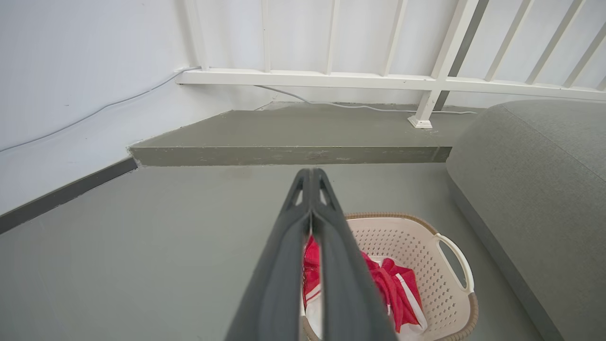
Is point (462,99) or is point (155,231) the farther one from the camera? point (462,99)
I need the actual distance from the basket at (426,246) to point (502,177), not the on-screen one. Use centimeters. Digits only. 22.2
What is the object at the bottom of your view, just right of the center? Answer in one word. Basket
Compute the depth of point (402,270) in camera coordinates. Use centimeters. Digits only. 51.5
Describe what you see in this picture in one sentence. My gripper is above a gray floor near a pale laundry basket holding red and white fabric, with a gray upholstered piece on the right and a white railing along a raised ledge at the back.
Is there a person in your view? No, there is no person in view.
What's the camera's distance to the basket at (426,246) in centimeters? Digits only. 47.0
